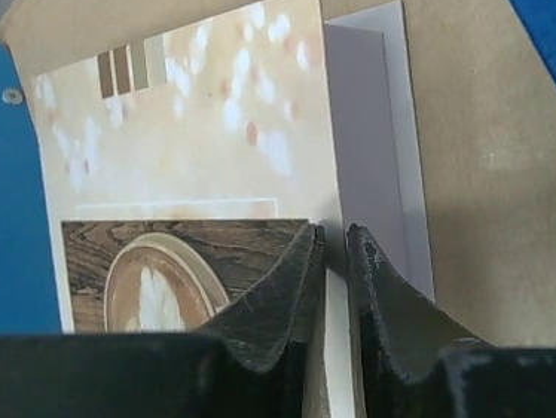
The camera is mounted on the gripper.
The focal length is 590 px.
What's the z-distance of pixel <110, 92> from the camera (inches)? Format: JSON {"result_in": 8.5}
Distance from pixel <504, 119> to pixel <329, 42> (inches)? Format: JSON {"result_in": 2.1}
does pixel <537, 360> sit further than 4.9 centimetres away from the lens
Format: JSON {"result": false}
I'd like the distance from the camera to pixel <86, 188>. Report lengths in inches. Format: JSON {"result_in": 9.3}
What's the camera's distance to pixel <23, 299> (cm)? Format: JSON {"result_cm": 30.5}
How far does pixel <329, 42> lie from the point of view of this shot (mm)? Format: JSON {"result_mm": 151}
